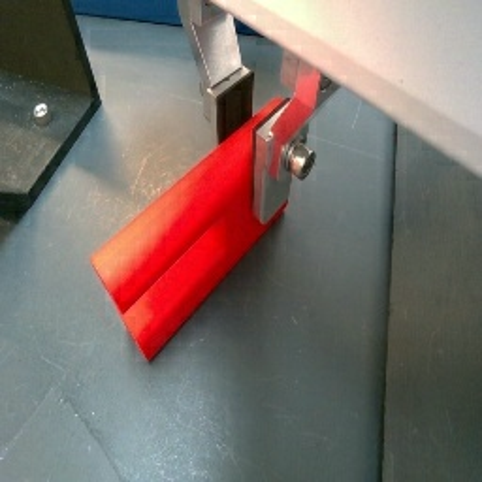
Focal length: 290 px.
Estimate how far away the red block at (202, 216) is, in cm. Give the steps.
True size ≈ 4.6 cm
Edge pixels: (175, 185), (239, 259)
Size in pixels = √((239 − 175)² + (259 − 185)²) = 98 px
Depth = focal length × true size / size in pixels = 290 × 4.6 / 98 = 13.6 cm
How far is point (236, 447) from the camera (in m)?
0.123
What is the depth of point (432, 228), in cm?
14.6
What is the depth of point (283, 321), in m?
0.148
